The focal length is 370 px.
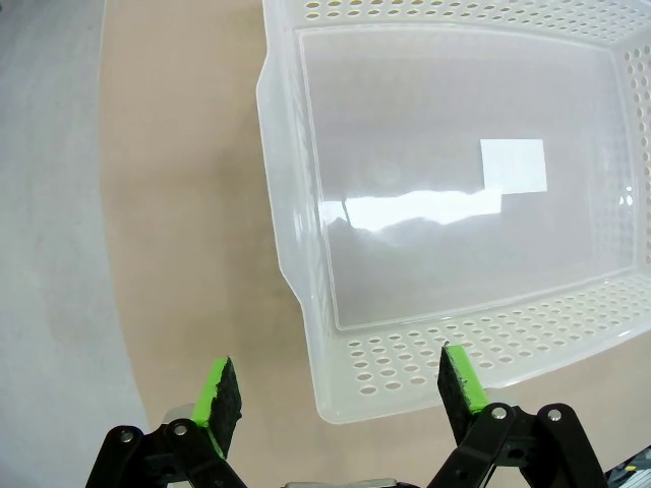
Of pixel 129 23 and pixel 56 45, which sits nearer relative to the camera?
pixel 129 23

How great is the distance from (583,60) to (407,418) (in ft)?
0.97

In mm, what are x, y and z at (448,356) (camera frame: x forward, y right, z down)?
(129, 46, 40)

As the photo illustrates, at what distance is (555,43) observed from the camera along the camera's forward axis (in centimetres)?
19.8

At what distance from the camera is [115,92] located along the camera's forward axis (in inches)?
7.44

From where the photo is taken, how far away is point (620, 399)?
0.831 ft

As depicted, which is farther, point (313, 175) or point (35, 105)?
point (35, 105)

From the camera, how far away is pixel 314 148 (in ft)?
0.67

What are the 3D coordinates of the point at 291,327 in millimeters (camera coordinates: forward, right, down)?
(220, -20, 48)

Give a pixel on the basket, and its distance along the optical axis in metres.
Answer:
(290, 255), 0.138 metres

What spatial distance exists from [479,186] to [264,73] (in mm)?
147

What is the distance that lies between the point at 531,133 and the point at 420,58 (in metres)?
0.09

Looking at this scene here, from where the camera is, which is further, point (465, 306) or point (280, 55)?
point (465, 306)

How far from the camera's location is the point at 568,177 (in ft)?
0.70

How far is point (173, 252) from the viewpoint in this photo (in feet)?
0.68

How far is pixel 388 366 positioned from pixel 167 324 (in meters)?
0.14

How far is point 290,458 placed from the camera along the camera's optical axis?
0.777ft

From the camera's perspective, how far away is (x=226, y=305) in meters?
0.21
